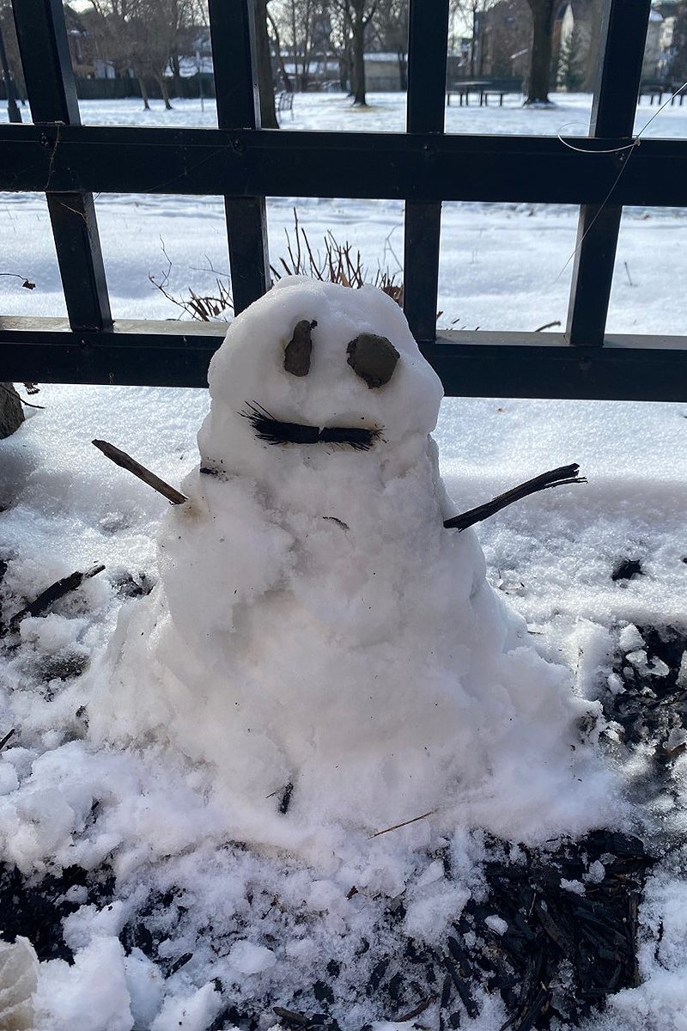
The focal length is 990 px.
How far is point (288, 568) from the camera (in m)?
0.622
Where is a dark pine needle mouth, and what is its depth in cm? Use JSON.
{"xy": [307, 432], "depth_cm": 59.7}
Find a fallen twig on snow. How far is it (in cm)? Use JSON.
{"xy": [516, 495], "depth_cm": 63.0}
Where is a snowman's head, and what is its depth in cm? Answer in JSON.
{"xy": [316, 375], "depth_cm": 58.6}
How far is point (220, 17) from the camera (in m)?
0.849
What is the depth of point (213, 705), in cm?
64.8
